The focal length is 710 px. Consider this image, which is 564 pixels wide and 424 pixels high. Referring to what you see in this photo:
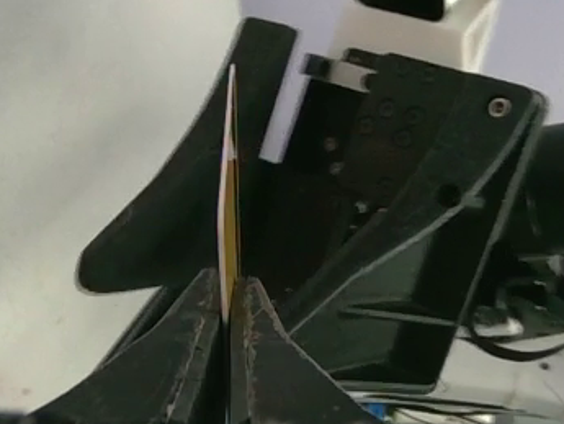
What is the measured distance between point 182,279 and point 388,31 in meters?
0.118

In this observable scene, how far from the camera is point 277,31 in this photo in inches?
10.33

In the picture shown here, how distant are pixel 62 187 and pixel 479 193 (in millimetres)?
296

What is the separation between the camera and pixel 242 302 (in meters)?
0.124

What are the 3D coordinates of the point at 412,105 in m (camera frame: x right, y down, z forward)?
(0.044, -0.036, 0.243)

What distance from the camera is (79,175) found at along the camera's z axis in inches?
18.25

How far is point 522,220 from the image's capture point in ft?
0.979

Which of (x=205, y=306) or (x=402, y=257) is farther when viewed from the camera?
(x=402, y=257)

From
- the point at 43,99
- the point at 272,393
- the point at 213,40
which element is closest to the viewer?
the point at 272,393

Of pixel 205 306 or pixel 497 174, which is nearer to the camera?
pixel 205 306

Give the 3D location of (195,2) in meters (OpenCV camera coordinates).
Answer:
(-0.079, -0.191, 0.642)

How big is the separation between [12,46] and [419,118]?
0.256m

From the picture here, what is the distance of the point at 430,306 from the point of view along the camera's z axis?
0.230 metres

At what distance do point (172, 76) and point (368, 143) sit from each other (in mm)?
383

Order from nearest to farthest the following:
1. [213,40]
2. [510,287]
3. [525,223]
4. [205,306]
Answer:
[205,306], [525,223], [510,287], [213,40]

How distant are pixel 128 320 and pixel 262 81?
0.328m

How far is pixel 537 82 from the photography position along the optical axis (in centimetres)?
74.3

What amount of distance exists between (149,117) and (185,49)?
3.73 inches

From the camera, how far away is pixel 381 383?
0.221 meters

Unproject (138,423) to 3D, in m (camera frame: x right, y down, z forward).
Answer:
(-0.015, 0.022, 0.074)

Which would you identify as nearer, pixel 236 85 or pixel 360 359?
pixel 360 359

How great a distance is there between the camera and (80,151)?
0.465 metres

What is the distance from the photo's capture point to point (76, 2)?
0.451 metres
